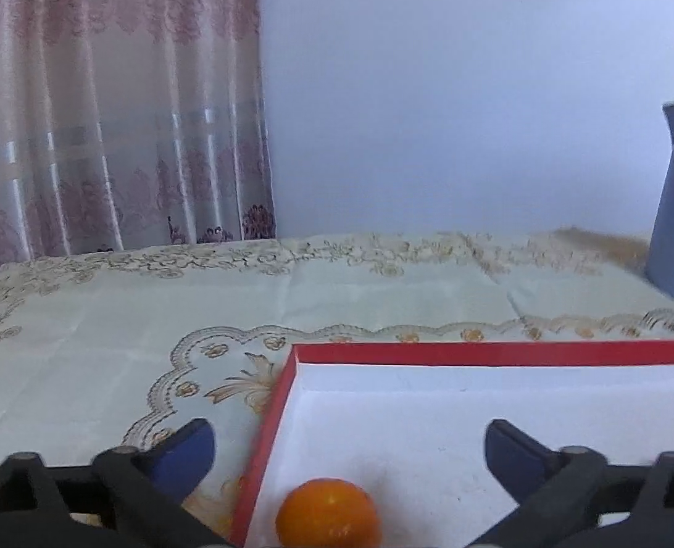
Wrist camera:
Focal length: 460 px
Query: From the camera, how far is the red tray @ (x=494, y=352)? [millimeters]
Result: 271 millimeters or so.
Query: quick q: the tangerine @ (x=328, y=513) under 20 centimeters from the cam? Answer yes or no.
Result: Yes
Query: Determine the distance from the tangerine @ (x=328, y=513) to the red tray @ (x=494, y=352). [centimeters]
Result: 15.5 centimeters
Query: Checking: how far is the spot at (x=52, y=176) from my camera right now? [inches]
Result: Estimated at 29.3 inches.
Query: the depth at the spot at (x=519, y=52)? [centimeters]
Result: Estimated at 87.6 centimeters.
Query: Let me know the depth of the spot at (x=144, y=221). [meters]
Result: The spot at (x=144, y=221) sits about 0.898 meters away.
